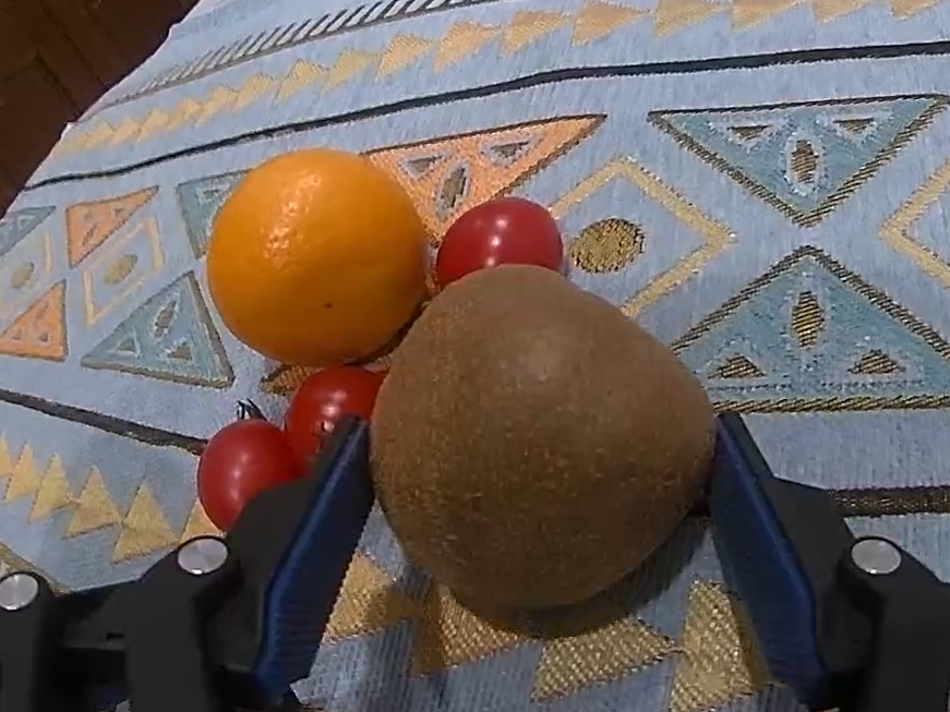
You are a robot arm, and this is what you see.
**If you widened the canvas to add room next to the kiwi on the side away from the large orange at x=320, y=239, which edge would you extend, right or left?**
right

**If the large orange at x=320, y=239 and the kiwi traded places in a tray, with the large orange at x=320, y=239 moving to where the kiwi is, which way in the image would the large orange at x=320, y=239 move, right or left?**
right

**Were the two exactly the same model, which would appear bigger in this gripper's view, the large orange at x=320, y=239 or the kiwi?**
the kiwi

